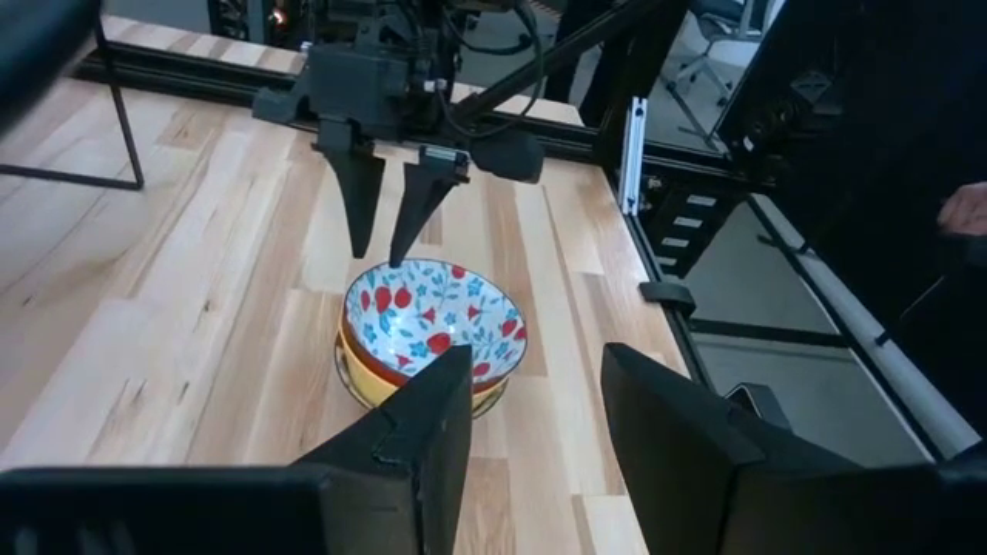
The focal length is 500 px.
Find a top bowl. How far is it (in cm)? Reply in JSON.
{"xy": [426, 307], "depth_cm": 37.7}
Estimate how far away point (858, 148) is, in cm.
214.1
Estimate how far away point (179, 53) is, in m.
0.661
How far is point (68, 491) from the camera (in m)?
0.035
